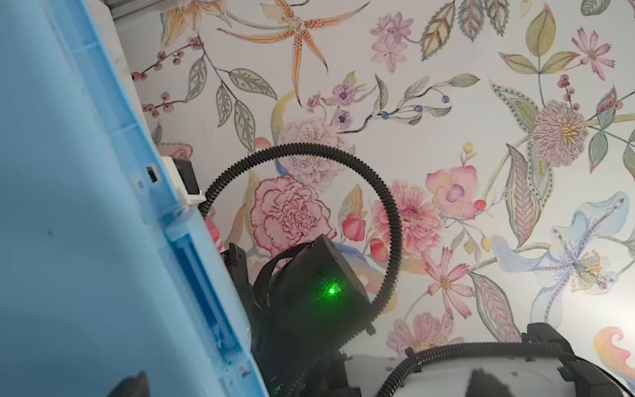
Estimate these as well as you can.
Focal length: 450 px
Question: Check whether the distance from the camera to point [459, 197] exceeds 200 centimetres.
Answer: Nope

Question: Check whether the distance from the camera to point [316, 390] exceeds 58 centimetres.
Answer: Nope

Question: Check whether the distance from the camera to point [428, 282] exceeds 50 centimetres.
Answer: Yep

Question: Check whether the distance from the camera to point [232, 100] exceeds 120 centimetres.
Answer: Nope

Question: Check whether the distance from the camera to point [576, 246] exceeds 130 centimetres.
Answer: Nope

